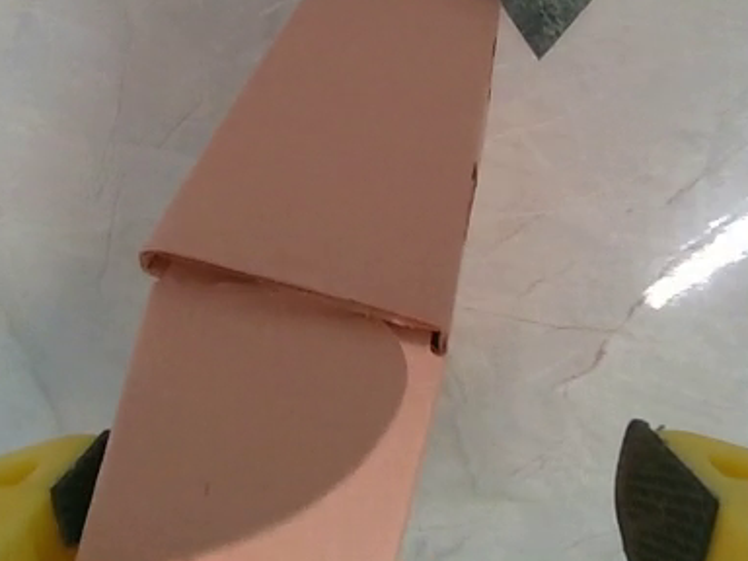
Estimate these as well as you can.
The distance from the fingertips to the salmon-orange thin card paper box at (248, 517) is 0.02 meters.
